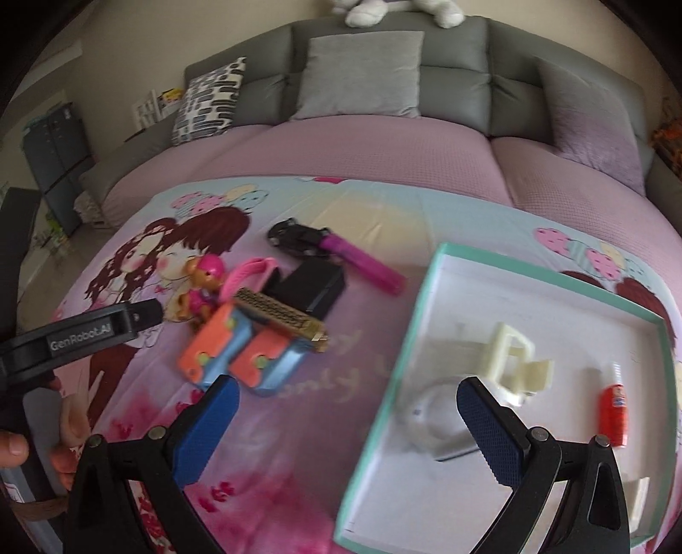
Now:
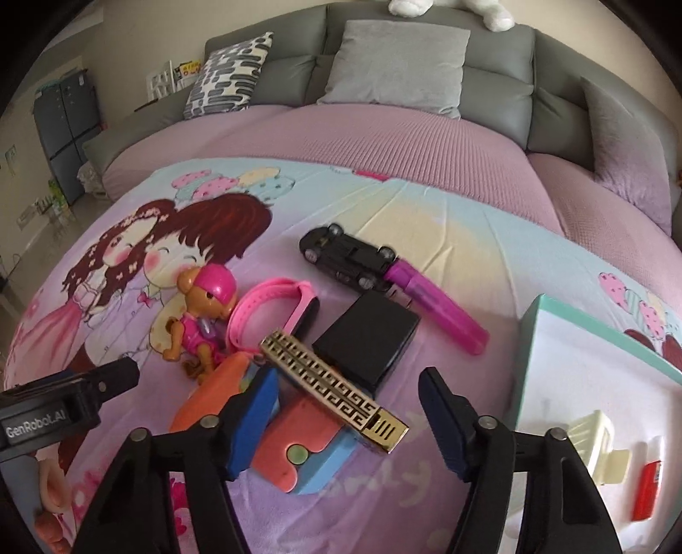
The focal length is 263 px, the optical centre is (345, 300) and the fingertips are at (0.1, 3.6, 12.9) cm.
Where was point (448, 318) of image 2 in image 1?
[367, 269]
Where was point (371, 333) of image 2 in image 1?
[308, 280]
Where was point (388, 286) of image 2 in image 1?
[325, 253]
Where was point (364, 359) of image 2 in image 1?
[301, 295]
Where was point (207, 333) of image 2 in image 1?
[207, 297]
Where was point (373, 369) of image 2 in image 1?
[307, 300]
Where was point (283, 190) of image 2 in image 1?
[259, 201]
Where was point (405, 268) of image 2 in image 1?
[334, 239]
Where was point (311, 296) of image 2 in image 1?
[274, 266]
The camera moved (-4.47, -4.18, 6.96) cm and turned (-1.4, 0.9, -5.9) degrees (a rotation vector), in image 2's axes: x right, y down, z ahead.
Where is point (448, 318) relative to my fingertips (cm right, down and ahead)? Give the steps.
Match in image 1: (367, 269)
Lens distortion: small
Corrected for the turn = (367, 269) rotated by (1.4, -0.9, 5.9) degrees = (366, 265)
Parallax in x = 366 − 448 = -82 px
Pixels from centre = 366 − 345 = 21 px
Depth = (focal length × move right − pixels from centre × move ahead) ÷ parallax = (263 × (-4.47) − 21 × 6.96) ÷ (-82) = (-1175.61 − 146.16) ÷ (-82) = -1321.77 ÷ (-82) = 16.1 cm
Right of the camera ≈ 6.7 cm
Down from the camera ≈ 1.1 cm
From the fingertips = (right, down, depth) − fingertips = (6.7, 1.1, 16.1) − (0.1, 3.6, 12.9) = (6.6, -2.5, 3.2) cm
Would the fingertips close on that exact spot? no
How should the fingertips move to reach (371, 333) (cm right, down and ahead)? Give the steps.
Match in image 1: (308, 280)
Lens distortion: small
Corrected for the turn = (308, 280) rotated by (1.4, -0.9, 5.9) degrees = (306, 270)
Parallax in x = 306 − 371 = -65 px
Pixels from centre = 306 − 345 = -39 px
Depth = (focal length × move right − pixels from centre × move ahead) ÷ parallax = (263 × (-4.47) − (-39) × 6.96) ÷ (-65) = (-1175.61 − (-271.44)) ÷ (-65) = -904.17 ÷ (-65) = 13.9 cm
Right of the camera = (x − centre x) × depth ÷ focal length = (371 − 345) × 13.9 ÷ 263 = 1.4 cm
Down from the camera = (y − centre y) × depth ÷ focal length = (333 − 300) × 13.9 ÷ 263 = 1.7 cm
From the fingertips = (right, down, depth) − fingertips = (1.4, 1.7, 13.9) − (0.1, 3.6, 12.9) = (1.3, -1.9, 1.0) cm
Would the fingertips close on that exact spot? no
